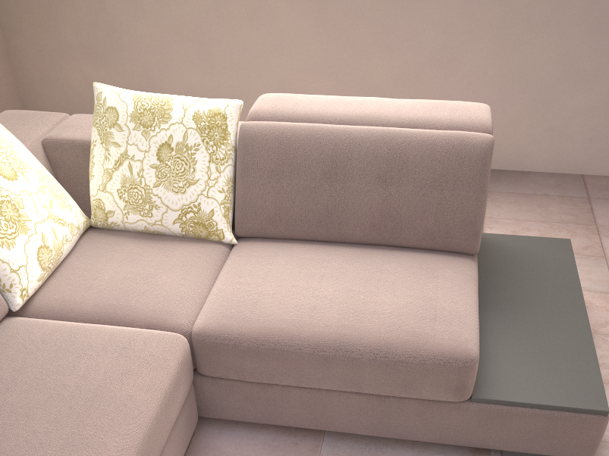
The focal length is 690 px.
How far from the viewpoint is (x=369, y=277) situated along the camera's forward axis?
81.7 inches

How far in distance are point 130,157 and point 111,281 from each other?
17.3 inches

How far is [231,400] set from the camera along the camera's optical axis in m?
1.97

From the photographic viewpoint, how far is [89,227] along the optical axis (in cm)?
240

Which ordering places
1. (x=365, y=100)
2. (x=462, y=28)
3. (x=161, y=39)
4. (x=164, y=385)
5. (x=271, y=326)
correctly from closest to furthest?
(x=164, y=385) < (x=271, y=326) < (x=365, y=100) < (x=462, y=28) < (x=161, y=39)

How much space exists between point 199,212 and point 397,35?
1.77m

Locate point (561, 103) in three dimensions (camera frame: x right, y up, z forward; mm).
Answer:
(1235, 570, 3635)

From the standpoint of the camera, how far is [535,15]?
3.50 m

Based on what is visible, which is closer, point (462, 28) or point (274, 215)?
point (274, 215)

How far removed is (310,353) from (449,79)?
221 centimetres

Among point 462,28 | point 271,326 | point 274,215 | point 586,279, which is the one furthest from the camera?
point 462,28

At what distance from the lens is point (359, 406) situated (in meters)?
1.90

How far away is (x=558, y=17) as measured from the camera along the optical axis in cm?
349

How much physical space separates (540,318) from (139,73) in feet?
8.53

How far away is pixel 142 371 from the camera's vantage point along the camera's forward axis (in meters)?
1.70

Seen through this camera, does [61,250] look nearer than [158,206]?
Yes

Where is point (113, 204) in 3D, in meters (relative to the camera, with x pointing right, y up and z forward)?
(-0.61, 0.07, 2.32)

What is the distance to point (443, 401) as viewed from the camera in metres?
1.85

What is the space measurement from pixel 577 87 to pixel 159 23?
2.04m

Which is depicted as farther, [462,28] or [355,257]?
[462,28]

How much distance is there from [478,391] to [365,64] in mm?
2222

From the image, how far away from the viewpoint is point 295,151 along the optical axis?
2.28 m

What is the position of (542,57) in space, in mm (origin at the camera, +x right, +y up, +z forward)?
(1104, 753, 3569)
